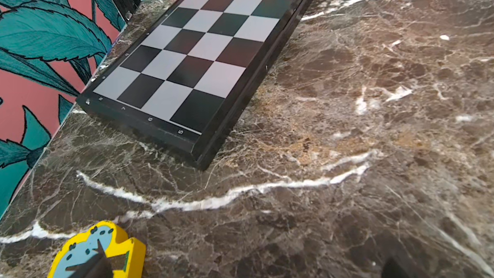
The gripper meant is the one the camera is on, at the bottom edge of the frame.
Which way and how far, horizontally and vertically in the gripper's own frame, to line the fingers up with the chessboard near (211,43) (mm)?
31 mm left / 24 mm up
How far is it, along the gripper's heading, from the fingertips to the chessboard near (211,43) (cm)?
approx. 18.7 cm
